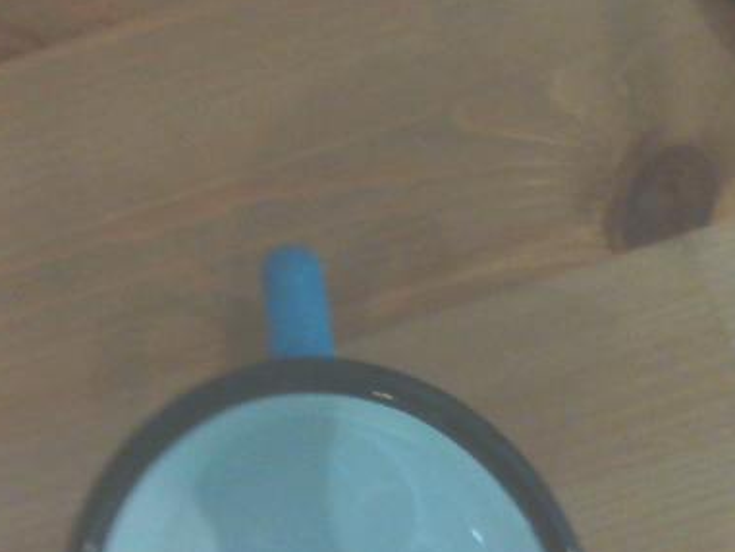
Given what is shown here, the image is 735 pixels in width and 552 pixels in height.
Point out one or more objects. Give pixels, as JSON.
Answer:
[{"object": "handle", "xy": [299, 302]}]

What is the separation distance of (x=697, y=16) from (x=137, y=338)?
0.155 meters

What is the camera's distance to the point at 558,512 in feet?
0.644

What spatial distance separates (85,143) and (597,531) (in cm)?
15.2

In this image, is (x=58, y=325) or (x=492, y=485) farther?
(x=58, y=325)

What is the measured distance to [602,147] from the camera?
0.284m

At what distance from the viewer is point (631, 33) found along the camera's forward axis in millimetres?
288

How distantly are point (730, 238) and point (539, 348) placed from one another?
0.051 metres

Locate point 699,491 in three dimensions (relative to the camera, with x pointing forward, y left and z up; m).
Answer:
(0.272, -0.075, -0.049)

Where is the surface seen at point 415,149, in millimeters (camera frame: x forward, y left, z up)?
(284, -12, 31)

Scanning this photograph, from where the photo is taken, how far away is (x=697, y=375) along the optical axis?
0.276 meters

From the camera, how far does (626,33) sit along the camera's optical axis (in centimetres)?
28.8

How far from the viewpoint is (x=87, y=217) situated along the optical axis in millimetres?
282

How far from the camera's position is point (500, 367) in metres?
0.276

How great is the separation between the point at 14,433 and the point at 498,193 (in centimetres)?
12.9

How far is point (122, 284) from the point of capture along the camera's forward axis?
0.280m

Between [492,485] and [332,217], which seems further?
[332,217]
